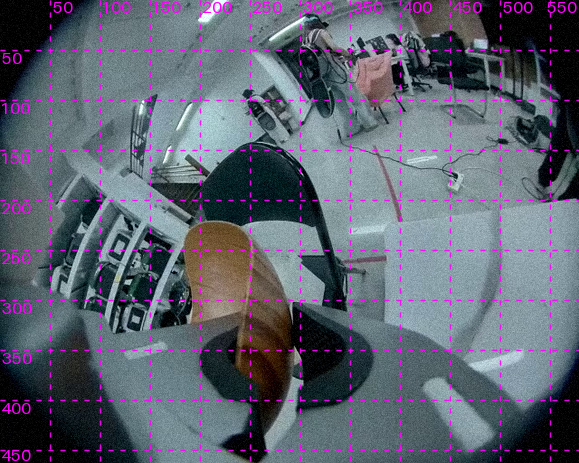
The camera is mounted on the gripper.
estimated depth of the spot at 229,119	10.2 ft
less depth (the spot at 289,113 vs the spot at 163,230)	The spot at 163,230
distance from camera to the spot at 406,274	0.8 ft
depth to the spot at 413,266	0.8 ft
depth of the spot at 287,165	0.7 ft
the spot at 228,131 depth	11.3 ft
